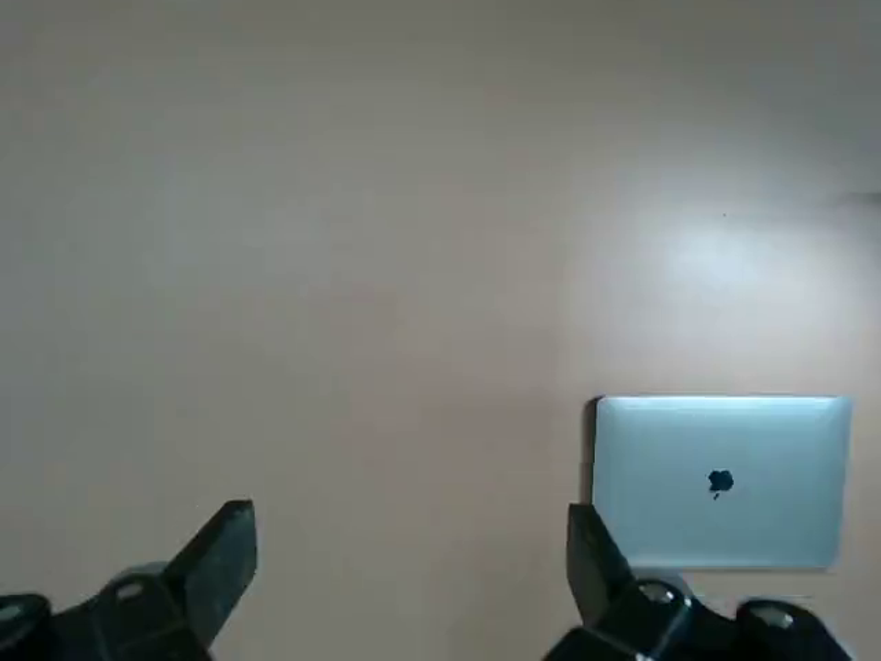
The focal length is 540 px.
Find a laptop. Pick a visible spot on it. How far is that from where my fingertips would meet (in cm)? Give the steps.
Where the fingertips would meet: at (414, 511), depth ≈ 15.6 cm
Laptop: at (710, 482), depth ≈ 62.5 cm
Ahead = object depth − fingertip depth = 62.5 − 15.6 = 46.9 cm
Right of the fingertips ≈ 32.4 cm
Down from the fingertips ≈ 12.0 cm
Distance = √(ahead² + right² + down²) = √(46.9² + 32.4² + 12.0²) = 58.3 cm
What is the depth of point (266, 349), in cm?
61.1
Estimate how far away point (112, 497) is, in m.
0.627
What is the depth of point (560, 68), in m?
0.581
